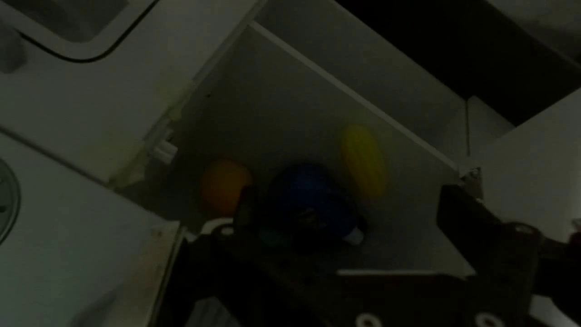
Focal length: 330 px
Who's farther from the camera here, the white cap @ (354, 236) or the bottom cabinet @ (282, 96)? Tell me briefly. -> The white cap is the more distant one.
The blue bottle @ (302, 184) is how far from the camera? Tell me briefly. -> Approximately 35.0 centimetres.
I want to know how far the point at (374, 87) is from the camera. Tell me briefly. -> Looks like 38.3 centimetres.
